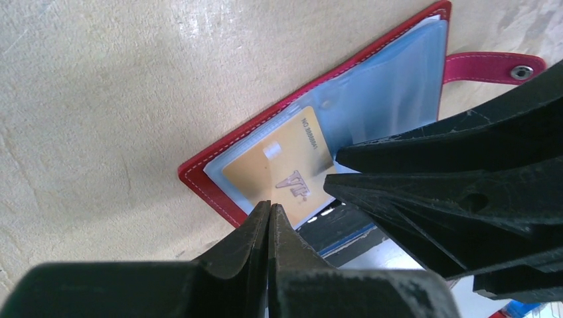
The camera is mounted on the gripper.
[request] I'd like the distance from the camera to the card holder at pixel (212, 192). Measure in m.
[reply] about 0.149 m
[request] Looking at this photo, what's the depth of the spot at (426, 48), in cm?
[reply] about 15.0 cm
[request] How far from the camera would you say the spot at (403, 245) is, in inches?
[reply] about 6.0 in
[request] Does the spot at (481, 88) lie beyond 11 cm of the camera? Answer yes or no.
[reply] yes
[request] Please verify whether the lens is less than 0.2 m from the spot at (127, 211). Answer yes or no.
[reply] yes
